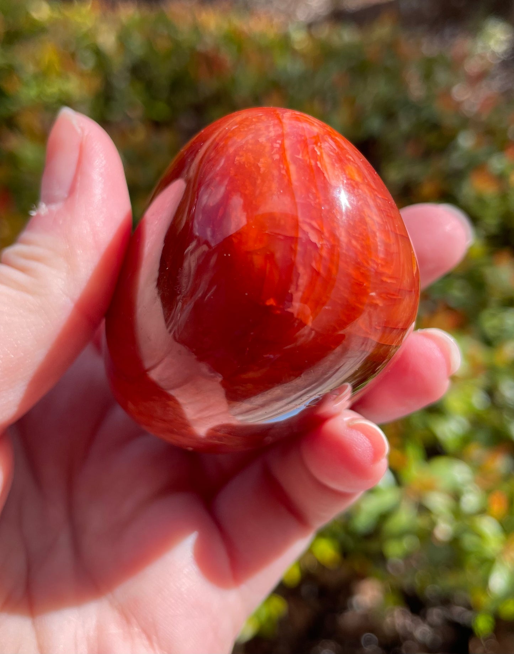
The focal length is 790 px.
1. Is the carnelian stone located at (258, 283) nearer to the camera than pixel (29, 361), or the other way round?
(1) pixel (29, 361)
(2) the carnelian stone located at (258, 283)
(2) the carnelian stone located at (258, 283)
2. As seen in the photo, which lies farther from the camera: pixel (353, 301) or pixel (74, 125)?
(1) pixel (353, 301)
(2) pixel (74, 125)
(2) pixel (74, 125)
3. Please compute the straight-line distance between pixel (74, 125) and the carnelian stone located at (258, 283).
(1) 2.8 centimeters
(2) 4.1 centimeters
(3) 8.4 centimeters
(4) 5.9 centimeters
(4) 5.9 centimeters
4. Under 20 centimeters from the camera, pixel (180, 249)?
(1) No
(2) Yes
(2) Yes
